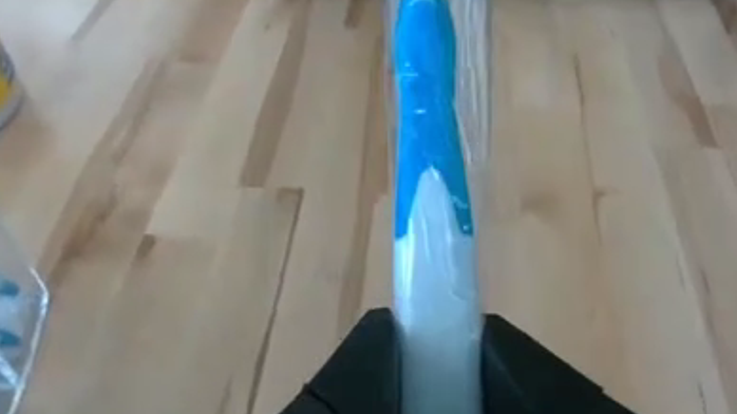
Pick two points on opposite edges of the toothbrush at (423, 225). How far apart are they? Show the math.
Real size ≈ 1.3 cm
Edge pixels: (395, 227), (471, 223)
Apparent size = √((471 − 395)² + (227 − 223)²) = 76 px
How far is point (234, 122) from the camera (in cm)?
42.4
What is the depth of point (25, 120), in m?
0.43
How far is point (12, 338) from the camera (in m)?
0.30
